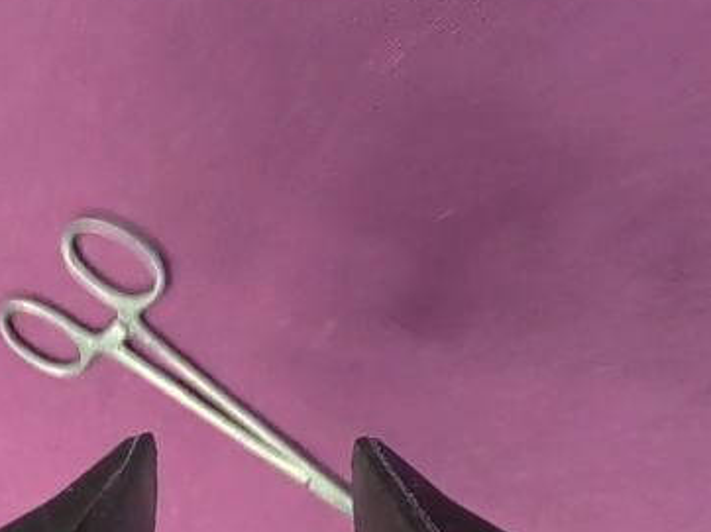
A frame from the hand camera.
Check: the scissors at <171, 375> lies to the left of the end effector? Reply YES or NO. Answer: YES
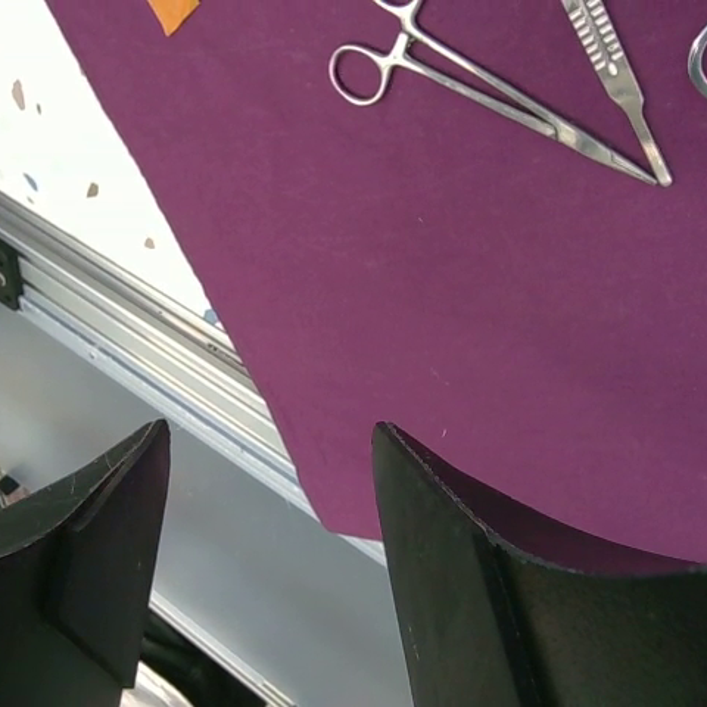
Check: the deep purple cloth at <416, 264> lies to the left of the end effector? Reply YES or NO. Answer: NO
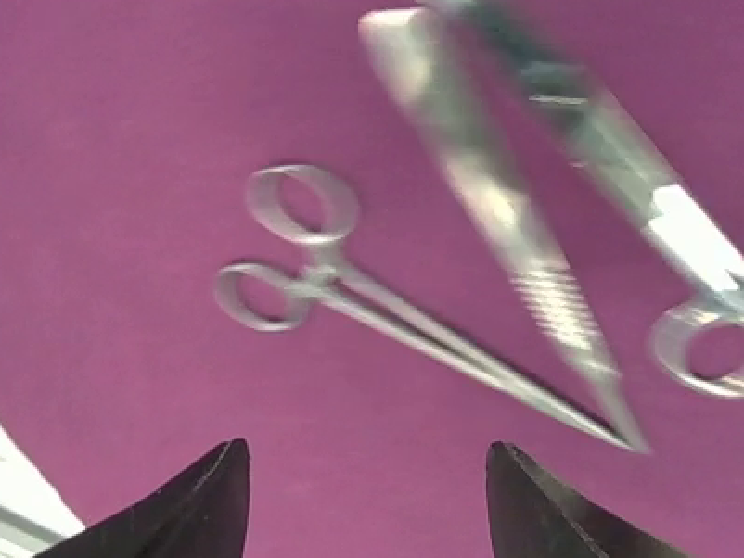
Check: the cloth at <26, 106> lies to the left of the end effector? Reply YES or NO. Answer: YES
